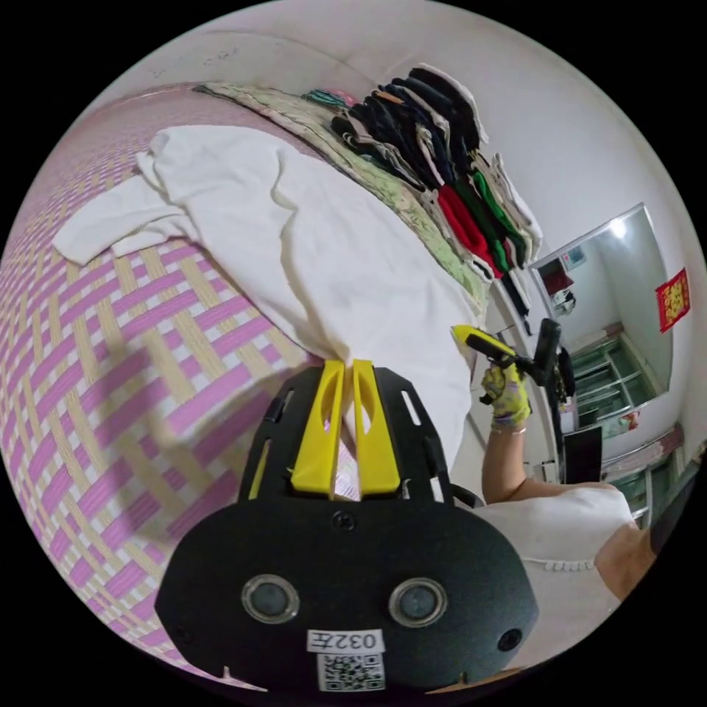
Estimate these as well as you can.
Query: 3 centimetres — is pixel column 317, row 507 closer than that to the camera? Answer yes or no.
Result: no
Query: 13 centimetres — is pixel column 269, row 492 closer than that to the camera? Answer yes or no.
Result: yes
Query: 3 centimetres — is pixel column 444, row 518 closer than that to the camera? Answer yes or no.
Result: no
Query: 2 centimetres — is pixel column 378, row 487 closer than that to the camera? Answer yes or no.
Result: no
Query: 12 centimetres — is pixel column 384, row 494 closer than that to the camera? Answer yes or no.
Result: yes
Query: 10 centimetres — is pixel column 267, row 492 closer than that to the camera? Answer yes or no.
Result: yes
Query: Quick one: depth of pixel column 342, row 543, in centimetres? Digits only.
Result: 4.1
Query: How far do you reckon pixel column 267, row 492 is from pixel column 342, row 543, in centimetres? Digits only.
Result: 3.0
